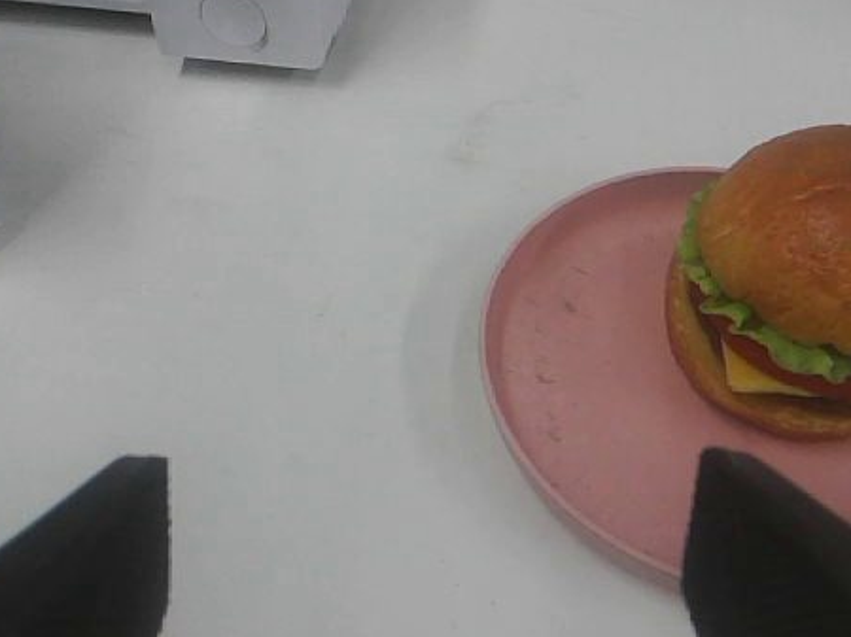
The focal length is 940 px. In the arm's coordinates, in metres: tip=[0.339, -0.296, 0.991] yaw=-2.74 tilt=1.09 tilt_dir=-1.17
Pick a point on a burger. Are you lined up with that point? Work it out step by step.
Burger: pixel (831, 265)
Where the gripper would land if it went straight down: below the image
Offset right in the image ≈ 0.148 m
Offset up in the image ≈ 0.169 m
Image right, in the arm's axes = (cos(yaw), sin(yaw)) = (cos(-2.74), sin(-2.74)) = (-0.920, -0.391)
Image up, in the arm's axes = (-sin(yaw), cos(yaw)) = (0.391, -0.920)
Move = offset right × image right + offset up × image up = 0.148 × (-0.920, -0.391) + 0.169 × (0.391, -0.920) = (-0.070, -0.213) m
New position = tip + move = (0.339, -0.296) + (-0.070, -0.213) = (0.269, -0.509) m
Distance to move = √((-0.070)² + (-0.213)²) = 0.224 m
Lined up (within 0.02 m)? 0.224 ≥ 0.02, so no
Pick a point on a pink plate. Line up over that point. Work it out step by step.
Pink plate: pixel (604, 420)
Where the gripper would land if it went straight down: below the image
Offset right in the image ≈ 0.079 m
Offset up in the image ≈ 0.160 m
Image right, in the arm's axes = (cos(yaw), sin(yaw)) = (cos(-2.74), sin(-2.74)) = (-0.920, -0.391)
Image up, in the arm's axes = (-sin(yaw), cos(yaw)) = (0.391, -0.920)
Move = offset right × image right + offset up × image up = 0.079 × (-0.920, -0.391) + 0.160 × (0.391, -0.920) = (-0.010, -0.178) m
New position = tip + move = (0.339, -0.296) + (-0.010, -0.178) = (0.329, -0.474) m
Distance to move = √((-0.010)² + (-0.178)²) = 0.178 m
Lined up already (within 0.02 m)? 0.178 ≥ 0.02, so no
